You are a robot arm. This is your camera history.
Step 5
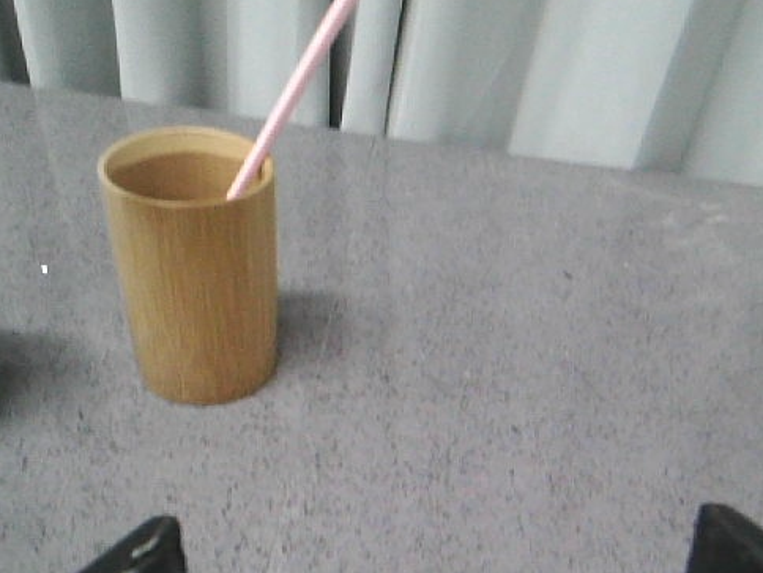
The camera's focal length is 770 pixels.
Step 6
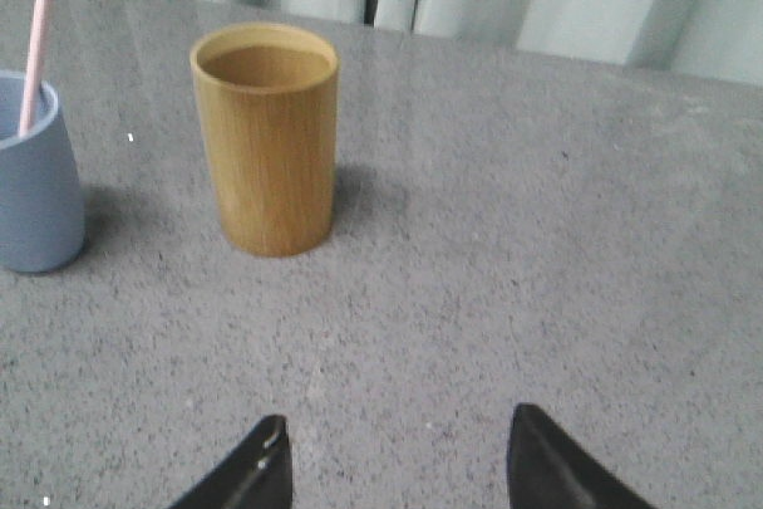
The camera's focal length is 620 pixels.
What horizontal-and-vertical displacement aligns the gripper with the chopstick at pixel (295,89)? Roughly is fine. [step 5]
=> Shift it 7 cm left and 6 cm up.
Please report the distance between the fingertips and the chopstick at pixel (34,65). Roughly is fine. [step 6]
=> The gap is 32 cm.
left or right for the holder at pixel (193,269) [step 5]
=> Hmm, left.
